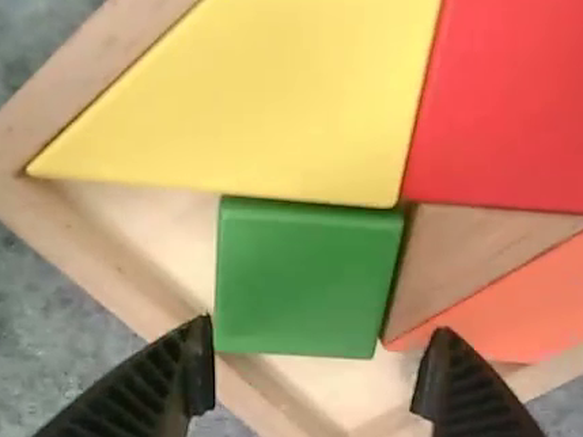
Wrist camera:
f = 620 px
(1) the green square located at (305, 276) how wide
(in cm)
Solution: 3.5 centimetres
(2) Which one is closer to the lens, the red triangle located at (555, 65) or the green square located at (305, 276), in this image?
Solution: The red triangle
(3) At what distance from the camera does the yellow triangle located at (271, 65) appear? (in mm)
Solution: 103 millimetres
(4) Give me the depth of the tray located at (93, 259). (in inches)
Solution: 4.8 inches
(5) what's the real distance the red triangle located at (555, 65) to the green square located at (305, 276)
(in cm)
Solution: 5.6 centimetres
